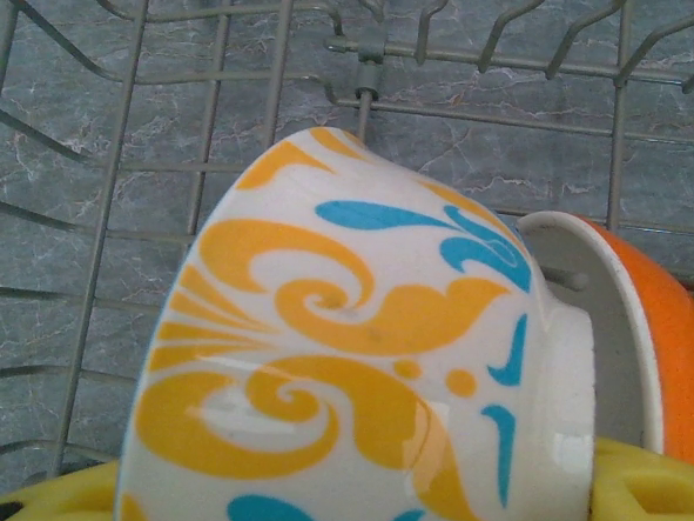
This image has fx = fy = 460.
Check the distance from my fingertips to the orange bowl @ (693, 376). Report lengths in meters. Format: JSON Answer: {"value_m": 0.065}
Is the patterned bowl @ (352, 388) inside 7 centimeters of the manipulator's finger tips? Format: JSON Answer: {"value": true}
